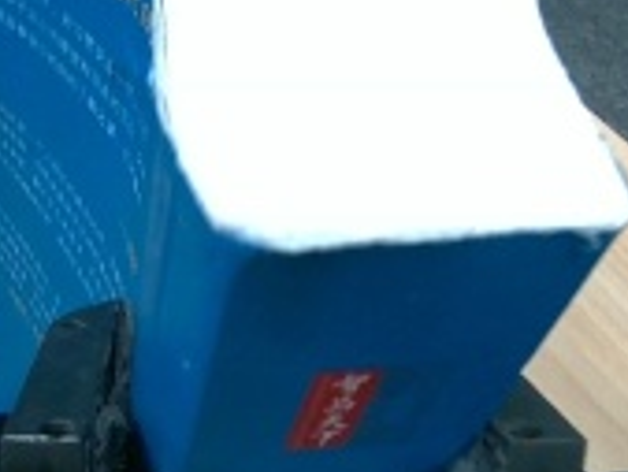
I'm trying to tell which is farther from the camera, point (94, 213) or point (310, 5).
Point (94, 213)
Now find how far point (310, 5) is from point (94, 213). A rough figure will do.
10 cm
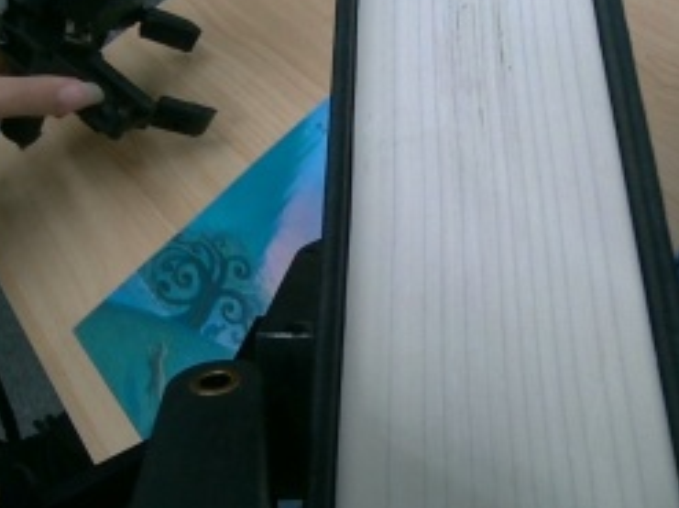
I'm trying to tell which is farther from the camera, point (490, 243) or point (669, 155).
Point (669, 155)
Now find how far point (262, 70) is from point (490, 243). A rough figure will do.
41 cm
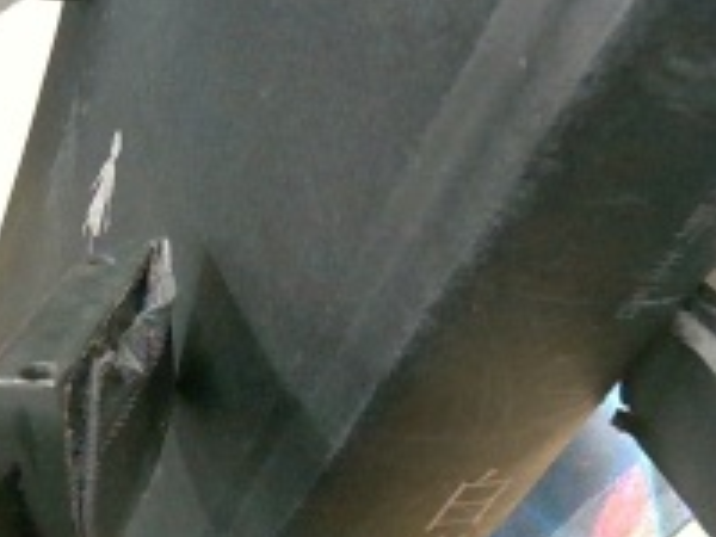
Now find how far point (406, 195) is from point (105, 427). A rough figure will do.
3 cm
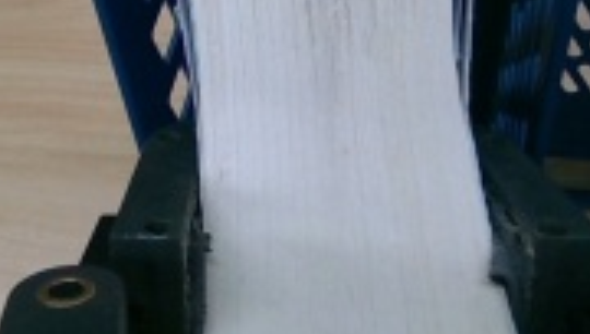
Now find how far point (126, 260) is from point (545, 240). A rough figure will do.
4 cm
